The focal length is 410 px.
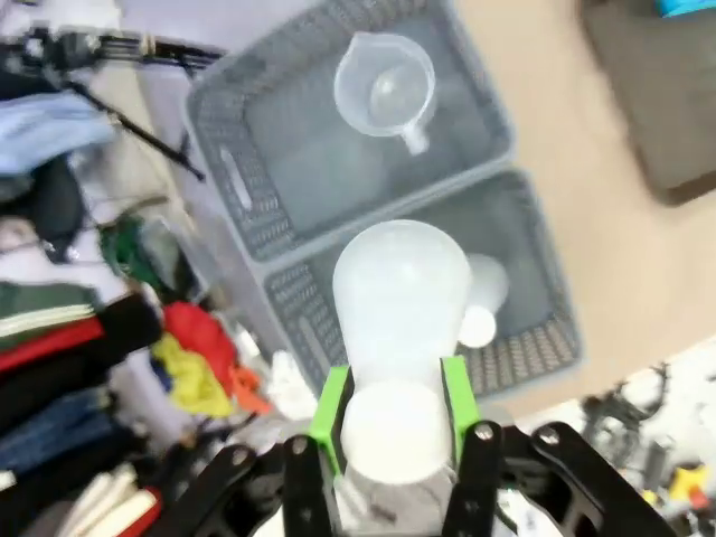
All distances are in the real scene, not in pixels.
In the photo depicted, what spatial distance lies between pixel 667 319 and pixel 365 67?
511 millimetres

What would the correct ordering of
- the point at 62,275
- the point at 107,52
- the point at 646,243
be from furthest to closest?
the point at 62,275, the point at 107,52, the point at 646,243

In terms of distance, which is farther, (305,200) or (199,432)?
(199,432)

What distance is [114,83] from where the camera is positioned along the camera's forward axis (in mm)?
1480

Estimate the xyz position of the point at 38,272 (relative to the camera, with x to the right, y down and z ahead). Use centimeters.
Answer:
(-165.9, -1.2, 163.0)

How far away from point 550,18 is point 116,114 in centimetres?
101.9

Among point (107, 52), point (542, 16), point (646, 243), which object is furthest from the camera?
point (107, 52)

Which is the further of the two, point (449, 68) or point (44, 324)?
point (44, 324)

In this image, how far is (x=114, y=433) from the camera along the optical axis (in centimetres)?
103.3

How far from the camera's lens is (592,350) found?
494mm

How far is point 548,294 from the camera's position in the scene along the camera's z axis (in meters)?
0.48

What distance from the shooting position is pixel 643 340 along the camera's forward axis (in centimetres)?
46.9

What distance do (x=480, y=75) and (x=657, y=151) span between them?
0.875 ft

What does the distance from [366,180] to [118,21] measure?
1.93 meters

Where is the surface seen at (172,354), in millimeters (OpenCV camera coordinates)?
(-750, 318, 1490)

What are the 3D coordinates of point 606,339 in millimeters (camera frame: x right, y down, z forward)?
(340, 89, 484)

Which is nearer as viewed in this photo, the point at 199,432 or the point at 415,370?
the point at 415,370

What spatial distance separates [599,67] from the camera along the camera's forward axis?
0.39m

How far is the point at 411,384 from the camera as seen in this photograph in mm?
126

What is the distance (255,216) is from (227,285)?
3.874 ft

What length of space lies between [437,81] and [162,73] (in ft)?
4.78

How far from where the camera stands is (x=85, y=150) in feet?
5.30

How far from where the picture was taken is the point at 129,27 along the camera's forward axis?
149.1 cm
